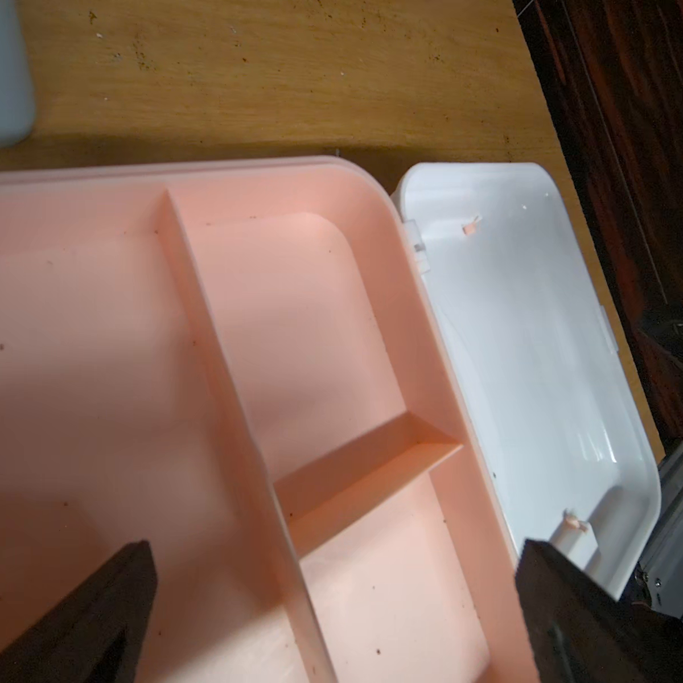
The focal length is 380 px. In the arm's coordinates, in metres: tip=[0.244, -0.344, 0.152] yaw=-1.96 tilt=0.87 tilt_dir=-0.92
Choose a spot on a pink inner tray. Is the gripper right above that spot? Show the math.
Pink inner tray: pixel (82, 361)
Where the gripper would land: (198, 502)
Offset right in the image ≈ -0.060 m
Offset up in the image ≈ 0.052 m
Image right, in the arm's axes = (cos(yaw), sin(yaw)) = (cos(-1.96), sin(-1.96)) = (-0.379, -0.925)
Image up, in the arm's axes = (-sin(yaw), cos(yaw)) = (0.925, -0.379)
Move = offset right × image right + offset up × image up = -0.060 × (-0.379, -0.925) + 0.052 × (0.925, -0.379) = (0.071, 0.036) m
Goal = tip + move = (0.244, -0.344) + (0.071, 0.036) = (0.315, -0.308) m
Distance to move = √(0.071² + 0.036²) = 0.080 m
Lined up (within 0.02 m)? 0.080 ≥ 0.02, so no
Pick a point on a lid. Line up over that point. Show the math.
Lid: pixel (526, 330)
Where the gripper would land: (198, 502)
Offset right in the image ≈ 0.164 m
Offset up in the image ≈ 0.091 m
Image right, in the arm's axes = (cos(yaw), sin(yaw)) = (cos(-1.96), sin(-1.96)) = (-0.379, -0.925)
Image up, in the arm's axes = (-sin(yaw), cos(yaw)) = (0.925, -0.379)
Move = offset right × image right + offset up × image up = 0.164 × (-0.379, -0.925) + 0.091 × (0.925, -0.379) = (0.022, -0.186) m
Goal = tip + move = (0.244, -0.344) + (0.022, -0.186) = (0.266, -0.530) m
Distance to move = √(0.022² + (-0.186)²) = 0.187 m
Lined up before the move (within 0.02 m)? 0.187 ≥ 0.02, so no
